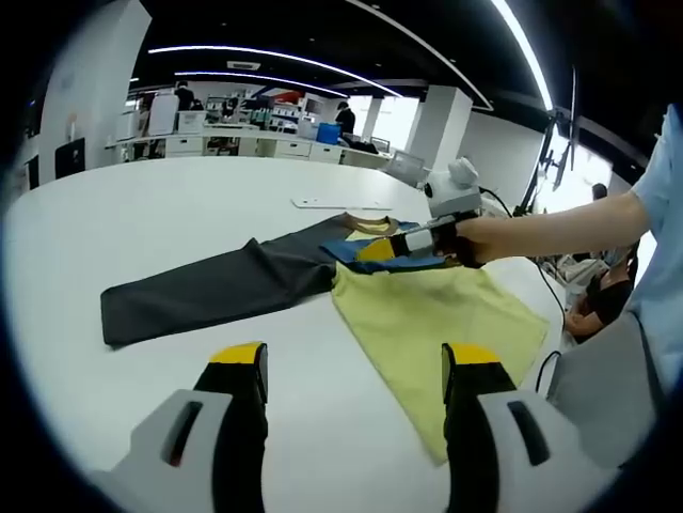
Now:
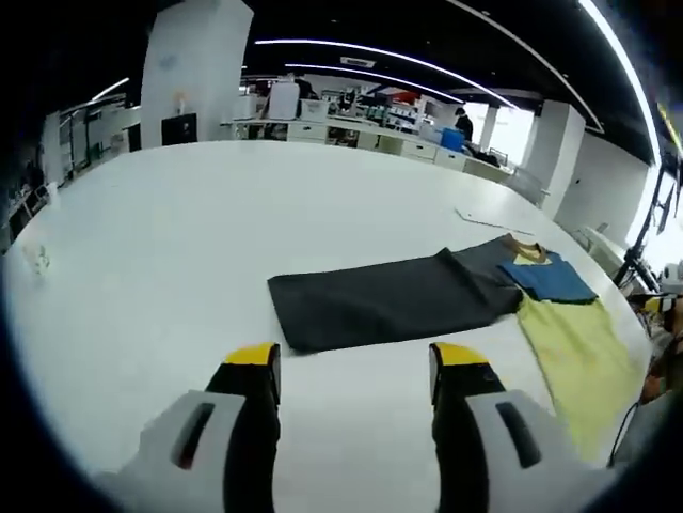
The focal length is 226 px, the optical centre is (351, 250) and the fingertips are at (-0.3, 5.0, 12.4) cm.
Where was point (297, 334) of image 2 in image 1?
[113, 333]
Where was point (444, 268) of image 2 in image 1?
[249, 258]
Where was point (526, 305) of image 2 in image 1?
[342, 280]
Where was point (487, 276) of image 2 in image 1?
[298, 258]
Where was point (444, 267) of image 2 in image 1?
[250, 257]
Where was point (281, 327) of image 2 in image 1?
[102, 330]
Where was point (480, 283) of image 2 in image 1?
[282, 267]
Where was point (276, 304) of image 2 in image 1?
[103, 311]
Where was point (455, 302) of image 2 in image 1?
[250, 289]
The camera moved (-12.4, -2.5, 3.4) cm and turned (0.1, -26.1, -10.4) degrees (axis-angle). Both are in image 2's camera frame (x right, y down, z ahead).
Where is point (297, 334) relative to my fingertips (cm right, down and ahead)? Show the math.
Same point in image 1: (113, 333)
Lens distortion: too large to triangulate
Depth by eye ≈ 17.1 cm
Right of the camera ≈ -4.5 cm
Down from the camera ≈ 6.8 cm
Offset = (right, down, depth) - fingertips = (-4.5, 6.8, 17.1) - (-0.3, 5.0, 12.4) = (-4.2, 1.8, 4.7) cm
Would closing now pinch that exact spot? no
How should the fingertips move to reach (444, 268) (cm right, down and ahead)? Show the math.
Same point in image 1: (249, 258)
Lens distortion: too large to triangulate
Depth by eye ≈ 28.1 cm
Right of the camera ≈ 12.3 cm
Down from the camera ≈ 2.4 cm
Offset = (right, down, depth) - fingertips = (12.3, 2.4, 28.1) - (-0.3, 5.0, 12.4) = (12.6, -2.6, 15.7) cm
Would closing now pinch that exact spot? no
